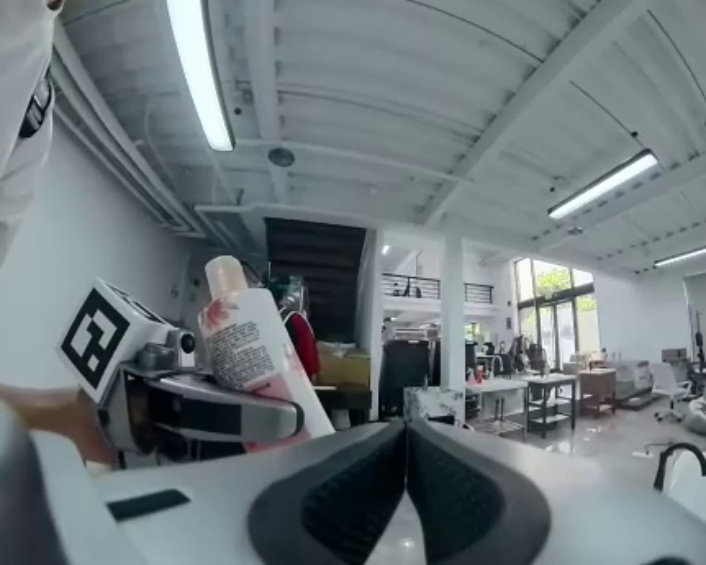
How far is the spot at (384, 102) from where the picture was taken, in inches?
Approximately 67.8 in
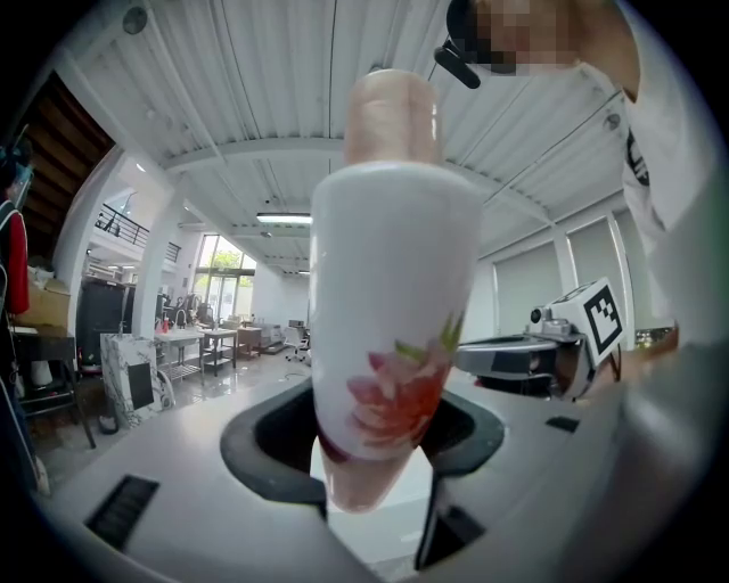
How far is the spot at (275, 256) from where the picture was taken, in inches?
Approximately 202.5 in
